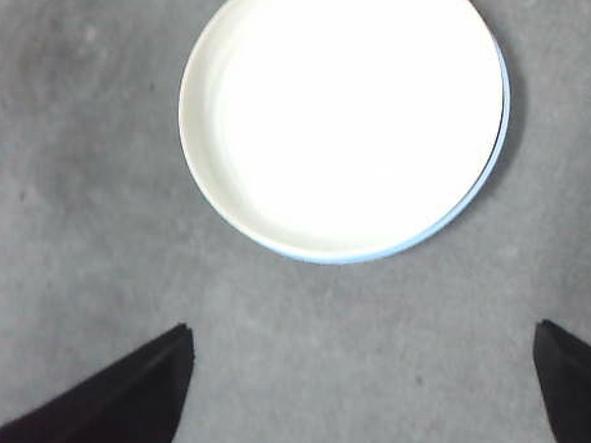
Relative to where the hand is now, is the white plate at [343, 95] left or right?
=> Pretty sure it's left.
The white plate — how far ahead of the fingertips along the approach axis? Round it.
=> Roughly 29 cm ahead of the tips.
